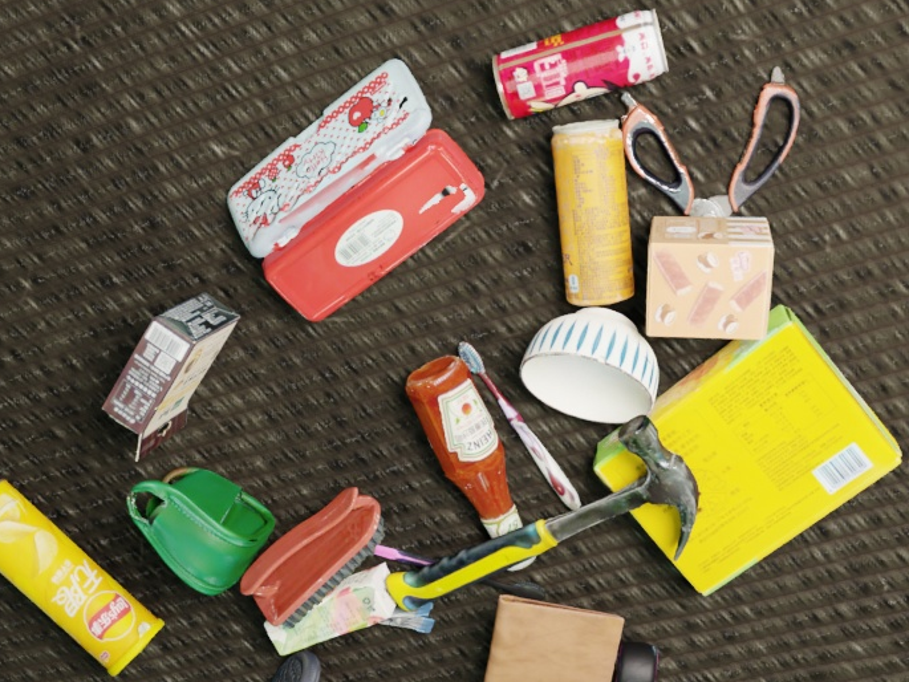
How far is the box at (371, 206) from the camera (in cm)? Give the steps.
Edge pixels: (266, 281), (453, 138)
True size across the view ≈ 19.9 cm
Size in the image = √((453 − 266)² + (281 − 138)²) = 235 px
Focal length ≈ 1220 px
Distance from the camera = focal length × true size ÷ size in the image = 1220 × 19.9 ÷ 235 = 103.3 cm
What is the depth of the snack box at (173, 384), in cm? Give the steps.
Edge pixels: (223, 304), (134, 460)
True size across the view ≈ 15.9 cm
Size in the image = √((223 − 134)² + (460 − 304)²) = 180 px
Distance from the camera = focal length × true size ÷ size in the image = 1220 × 15.9 ÷ 180 = 107.8 cm
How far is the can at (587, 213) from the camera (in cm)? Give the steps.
Edge pixels: (584, 121), (602, 306)
True size across the view ≈ 15.3 cm
Size in the image = √((602 − 584)² + (306 − 121)²) = 186 px
Distance from the camera = focal length × true size ÷ size in the image = 1220 × 15.3 ÷ 186 = 100.4 cm
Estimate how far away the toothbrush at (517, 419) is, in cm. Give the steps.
Edge pixels: (458, 342), (578, 508)
True size across the view ≈ 18.4 cm
Size in the image = √((578 − 458)² + (508 − 342)²) = 205 px
Distance from the camera = focal length × true size ÷ size in the image = 1220 × 18.4 ÷ 205 = 109.5 cm
